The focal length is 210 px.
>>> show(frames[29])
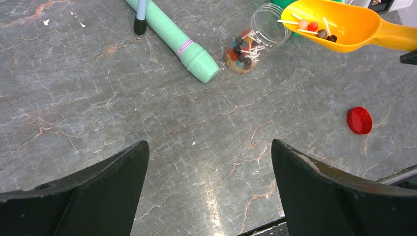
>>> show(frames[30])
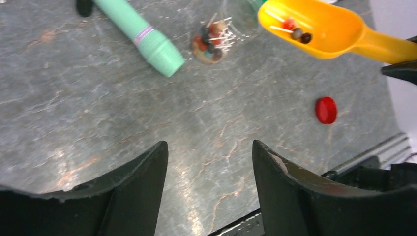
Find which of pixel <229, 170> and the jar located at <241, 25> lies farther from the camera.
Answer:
Pixel <229, 170>.
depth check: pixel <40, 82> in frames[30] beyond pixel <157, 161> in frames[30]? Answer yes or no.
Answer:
Yes.
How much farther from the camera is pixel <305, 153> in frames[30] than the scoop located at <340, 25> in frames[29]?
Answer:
0.163 m.
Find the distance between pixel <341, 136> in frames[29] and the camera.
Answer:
0.463 m.
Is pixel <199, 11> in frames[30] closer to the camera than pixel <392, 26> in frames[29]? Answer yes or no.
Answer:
No.
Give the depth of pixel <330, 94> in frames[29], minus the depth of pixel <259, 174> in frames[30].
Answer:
0.353 m.
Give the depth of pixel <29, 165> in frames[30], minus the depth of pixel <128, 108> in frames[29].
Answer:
-0.081 m.
